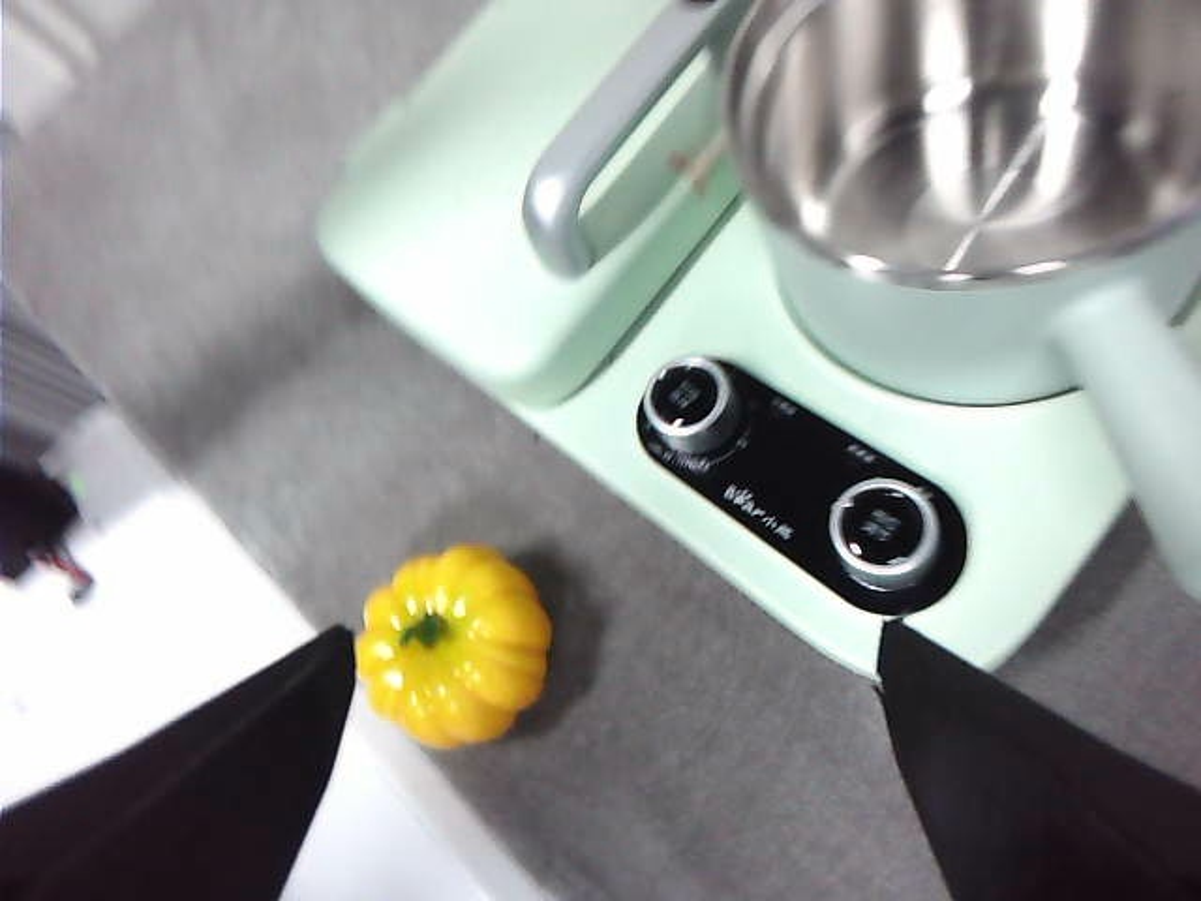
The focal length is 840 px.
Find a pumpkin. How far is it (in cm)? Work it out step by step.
Position in the image: (453, 644)
Endpoints: (454, 547), (454, 746)
Span in pixels = 746 - 547 = 199 px
Actual span ≈ 7.9 cm
Depth = focal length * actual span / span in pixels = 840 * 7.9 / 199 = 33.3 cm
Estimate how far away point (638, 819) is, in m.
0.34
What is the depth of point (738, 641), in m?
0.35
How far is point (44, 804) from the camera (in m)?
0.08
